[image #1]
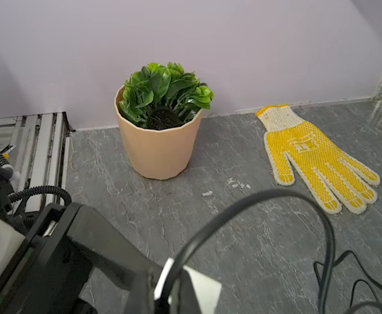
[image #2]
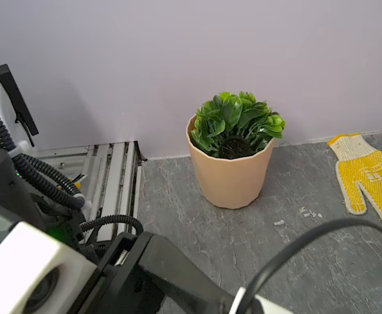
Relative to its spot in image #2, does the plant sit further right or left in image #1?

Left.

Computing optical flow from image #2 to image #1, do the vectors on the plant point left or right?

Left.

